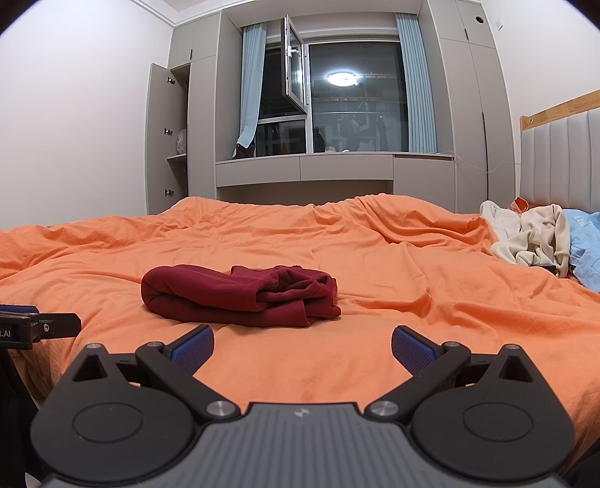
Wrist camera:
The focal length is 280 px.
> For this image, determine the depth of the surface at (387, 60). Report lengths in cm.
233.1 cm
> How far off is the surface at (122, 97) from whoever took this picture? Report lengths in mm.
1564 mm
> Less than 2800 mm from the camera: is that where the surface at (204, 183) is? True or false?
true
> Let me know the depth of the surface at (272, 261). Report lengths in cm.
71.6 cm
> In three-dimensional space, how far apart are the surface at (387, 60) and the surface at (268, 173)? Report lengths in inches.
75.8 in
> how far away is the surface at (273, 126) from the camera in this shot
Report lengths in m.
2.690 m
